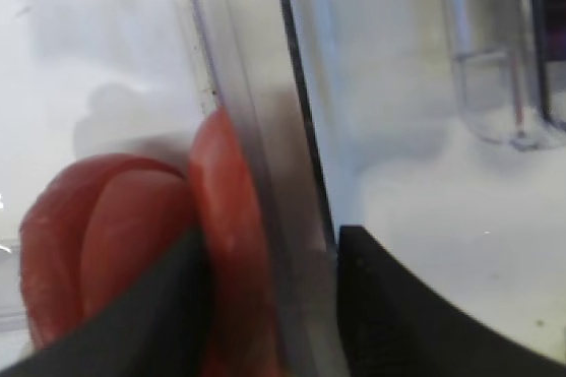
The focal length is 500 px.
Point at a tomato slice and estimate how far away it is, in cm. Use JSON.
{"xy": [221, 178], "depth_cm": 10.9}
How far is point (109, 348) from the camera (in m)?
0.07
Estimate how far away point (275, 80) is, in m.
0.15
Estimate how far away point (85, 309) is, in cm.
11.2
